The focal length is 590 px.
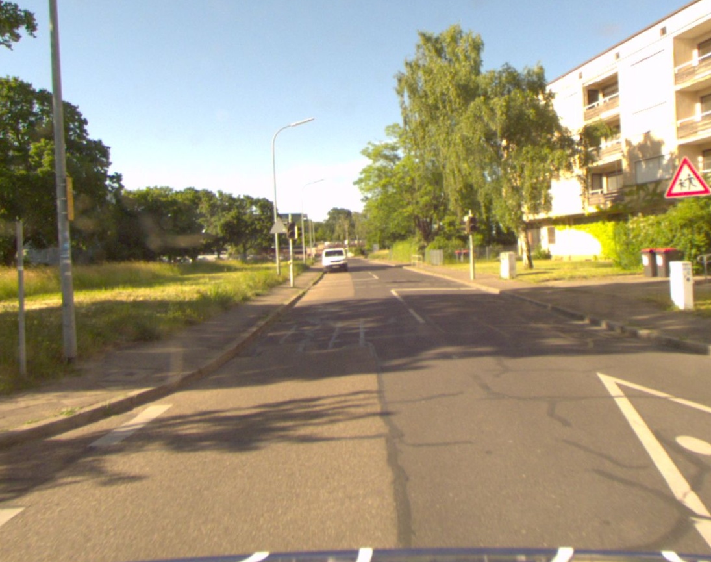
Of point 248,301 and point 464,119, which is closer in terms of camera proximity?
point 248,301

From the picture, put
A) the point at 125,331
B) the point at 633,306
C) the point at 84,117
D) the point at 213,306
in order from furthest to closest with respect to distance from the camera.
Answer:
the point at 84,117, the point at 213,306, the point at 633,306, the point at 125,331

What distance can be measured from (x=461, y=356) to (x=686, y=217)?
16519 mm

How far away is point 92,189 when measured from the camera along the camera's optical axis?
1754 inches

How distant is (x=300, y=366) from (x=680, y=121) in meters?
28.7

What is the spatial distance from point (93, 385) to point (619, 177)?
34222 mm

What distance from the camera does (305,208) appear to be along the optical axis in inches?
2362

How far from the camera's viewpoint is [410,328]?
40.6 ft

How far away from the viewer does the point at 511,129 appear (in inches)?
1024

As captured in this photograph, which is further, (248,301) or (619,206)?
(619,206)

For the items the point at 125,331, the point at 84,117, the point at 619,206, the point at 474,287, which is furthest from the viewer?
the point at 84,117

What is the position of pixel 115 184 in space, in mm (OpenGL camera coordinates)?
(-20916, 8479, -51831)

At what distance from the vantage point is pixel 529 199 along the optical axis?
84.3 feet

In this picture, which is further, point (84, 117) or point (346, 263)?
point (84, 117)

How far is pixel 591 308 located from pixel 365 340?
6.48 metres

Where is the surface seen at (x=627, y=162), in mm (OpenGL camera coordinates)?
(16014, 6962, -34028)

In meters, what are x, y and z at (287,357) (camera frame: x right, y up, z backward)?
(-1.14, -1.30, -10.26)

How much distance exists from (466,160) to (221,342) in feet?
60.8

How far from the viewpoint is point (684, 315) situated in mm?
11922

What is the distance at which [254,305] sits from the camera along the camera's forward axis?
1882cm

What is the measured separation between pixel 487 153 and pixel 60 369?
890 inches

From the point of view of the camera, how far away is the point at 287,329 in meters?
13.9

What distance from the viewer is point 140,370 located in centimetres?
904
